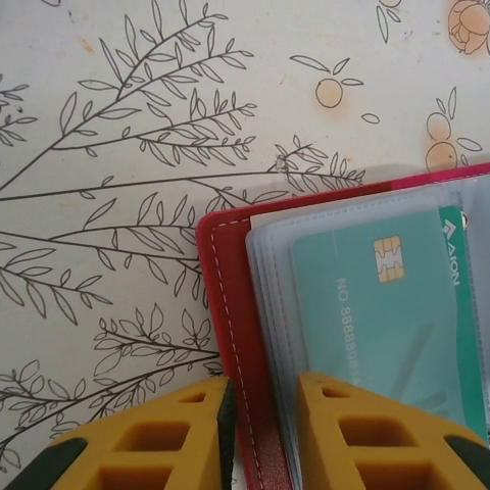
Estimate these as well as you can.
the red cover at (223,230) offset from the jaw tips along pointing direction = 1.8 centimeters
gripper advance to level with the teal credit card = 1.7 centimeters
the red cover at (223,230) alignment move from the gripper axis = left by 1.0 centimeters, up by 3.4 centimeters
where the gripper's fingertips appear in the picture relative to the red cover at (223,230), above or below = below
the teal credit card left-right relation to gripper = right
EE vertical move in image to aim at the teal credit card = up
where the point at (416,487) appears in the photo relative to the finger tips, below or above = below
